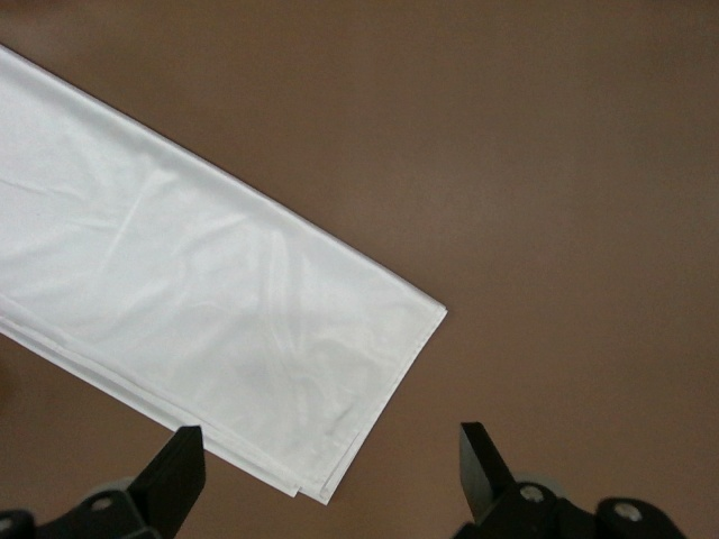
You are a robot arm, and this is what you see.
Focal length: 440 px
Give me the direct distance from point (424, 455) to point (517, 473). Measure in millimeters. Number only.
138
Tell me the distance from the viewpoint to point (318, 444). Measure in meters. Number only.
0.615
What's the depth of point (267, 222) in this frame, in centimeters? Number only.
59.8
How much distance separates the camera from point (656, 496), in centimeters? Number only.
62.2
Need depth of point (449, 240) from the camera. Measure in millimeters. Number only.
604
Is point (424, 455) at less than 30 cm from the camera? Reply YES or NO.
NO
